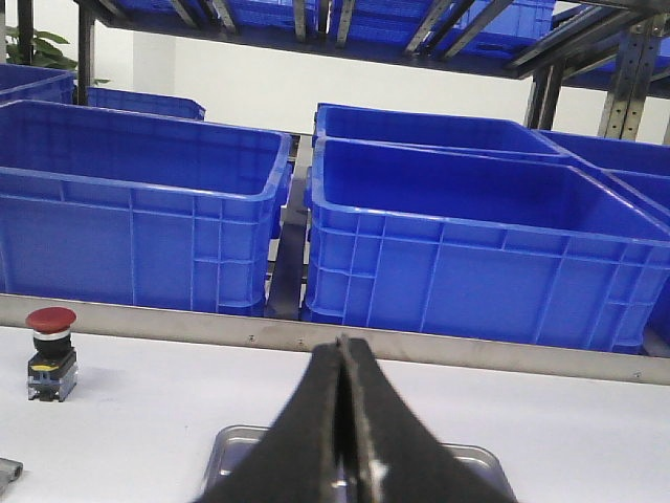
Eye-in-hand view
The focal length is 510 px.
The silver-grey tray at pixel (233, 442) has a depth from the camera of 16.9 inches.
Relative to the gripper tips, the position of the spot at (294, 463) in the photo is lower.
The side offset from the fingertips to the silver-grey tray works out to 3.4 inches to the left.
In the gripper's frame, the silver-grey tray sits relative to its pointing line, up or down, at 9.4 inches down.
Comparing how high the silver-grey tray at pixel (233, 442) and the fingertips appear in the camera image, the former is lower.
